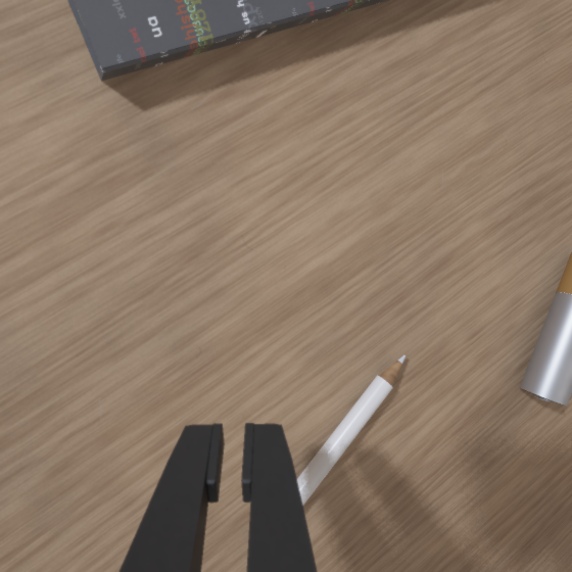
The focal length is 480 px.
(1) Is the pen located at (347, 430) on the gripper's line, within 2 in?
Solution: No.
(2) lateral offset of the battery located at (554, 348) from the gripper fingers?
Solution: Right 5.4 in.
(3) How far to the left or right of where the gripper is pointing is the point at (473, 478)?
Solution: Right 4.1 in.
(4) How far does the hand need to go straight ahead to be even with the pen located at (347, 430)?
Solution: 1.9 in.
